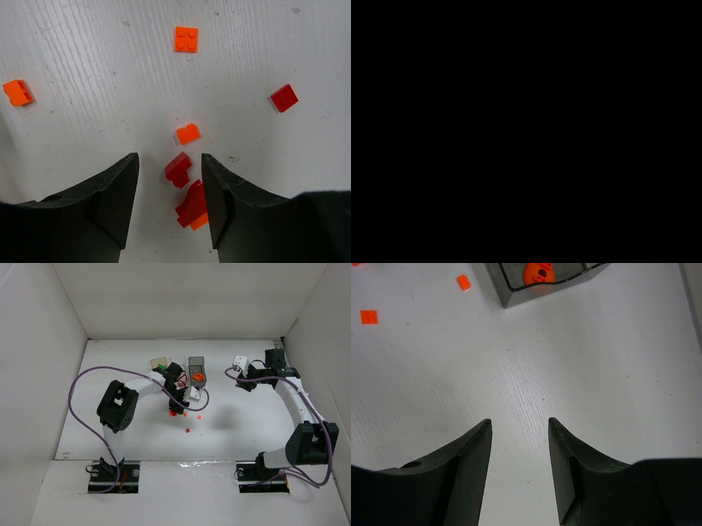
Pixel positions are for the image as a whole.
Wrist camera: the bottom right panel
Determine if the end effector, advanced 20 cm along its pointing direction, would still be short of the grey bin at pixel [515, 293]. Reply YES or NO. NO
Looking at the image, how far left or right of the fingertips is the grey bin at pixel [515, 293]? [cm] left 0.7
